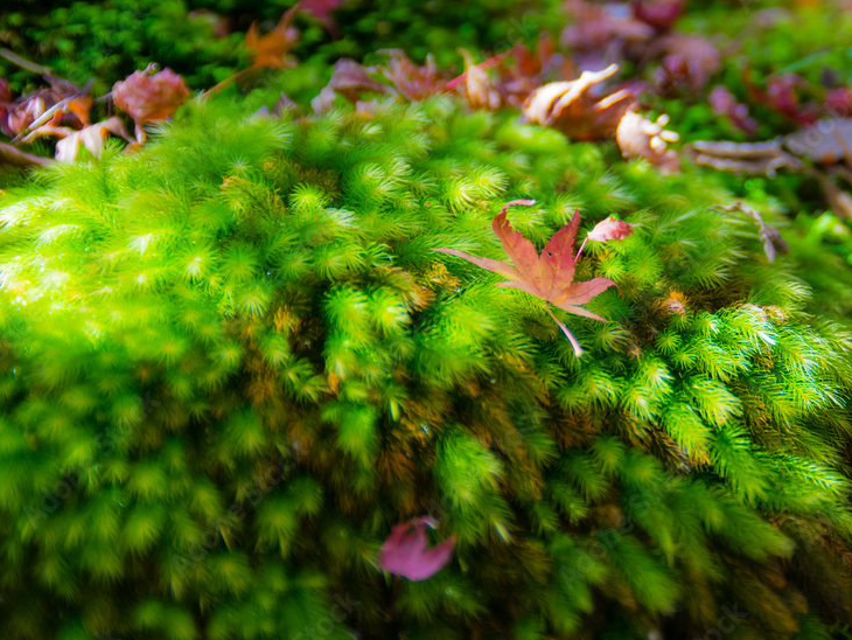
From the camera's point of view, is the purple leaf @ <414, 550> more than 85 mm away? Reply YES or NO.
YES

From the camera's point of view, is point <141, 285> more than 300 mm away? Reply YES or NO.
NO

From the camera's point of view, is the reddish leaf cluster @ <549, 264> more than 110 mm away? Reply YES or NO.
YES

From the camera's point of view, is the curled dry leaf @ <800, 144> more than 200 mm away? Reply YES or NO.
YES

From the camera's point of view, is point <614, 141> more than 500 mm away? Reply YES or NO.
NO

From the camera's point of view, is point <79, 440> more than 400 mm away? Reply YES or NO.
NO

